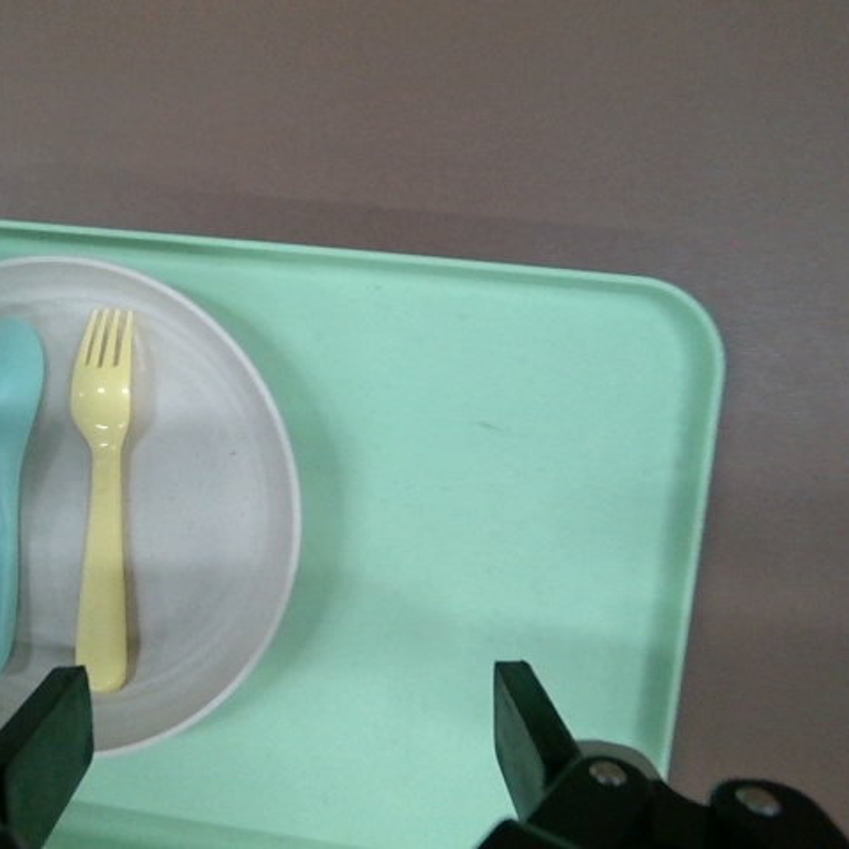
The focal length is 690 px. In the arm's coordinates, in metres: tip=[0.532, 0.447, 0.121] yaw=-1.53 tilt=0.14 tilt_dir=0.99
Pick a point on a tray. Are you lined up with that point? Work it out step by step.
Tray: pixel (512, 515)
Going straight down, the gripper lands at: (343, 563)
Error right in the image ≈ 0.068 m
Error up in the image ≈ 0.020 m
Image right, in the arm's axes = (cos(yaw), sin(yaw)) = (cos(-1.53), sin(-1.53)) = (0.041, -0.999)
Image up, in the arm's axes = (-sin(yaw), cos(yaw)) = (0.999, 0.041)
Move = error right * image right + error up * image up = 0.068 * (0.041, -0.999) + 0.020 * (0.999, 0.041) = (0.023, -0.067) m
Target = tip + move = (0.532, 0.447) + (0.023, -0.067) = (0.555, 0.380) m
Distance to move = sqrt(0.023^2 + (-0.067)^2) = 0.071 m
Lined up (within 0.02 m)? 0.071 >= 0.02, so no
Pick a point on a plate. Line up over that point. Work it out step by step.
Plate: pixel (221, 515)
Going straight down, the gripper lands at: (343, 563)
Error right in the image ≈ -0.049 m
Error up in the image ≈ 0.021 m
Image right, in the arm's axes = (cos(yaw), sin(yaw)) = (cos(-1.53), sin(-1.53)) = (0.041, -0.999)
Image up, in the arm's axes = (-sin(yaw), cos(yaw)) = (0.999, 0.041)
Move = error right * image right + error up * image up = -0.049 * (0.041, -0.999) + 0.021 * (0.999, 0.041) = (0.019, 0.050) m
Target = tip + move = (0.532, 0.447) + (0.019, 0.050) = (0.551, 0.497) m
Distance to move = sqrt(0.019^2 + 0.050^2) = 0.053 m
Already lined up (within 0.02 m)? 0.053 >= 0.02, so no
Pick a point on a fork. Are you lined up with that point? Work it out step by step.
Fork: pixel (105, 531)
Going straight down, the gripper lands at: (343, 563)
Error right in the image ≈ -0.097 m
Error up in the image ≈ 0.015 m
Image right, in the arm's axes = (cos(yaw), sin(yaw)) = (cos(-1.53), sin(-1.53)) = (0.041, -0.999)
Image up, in the arm's axes = (-sin(yaw), cos(yaw)) = (0.999, 0.041)
Move = error right * image right + error up * image up = -0.097 * (0.041, -0.999) + 0.015 * (0.999, 0.041) = (0.011, 0.098) m
Target = tip + move = (0.532, 0.447) + (0.011, 0.098) = (0.543, 0.545) m
Distance to move = sqrt(0.011^2 + 0.098^2) = 0.099 m
Lined up (within 0.02 m)? 0.099 >= 0.02, so no
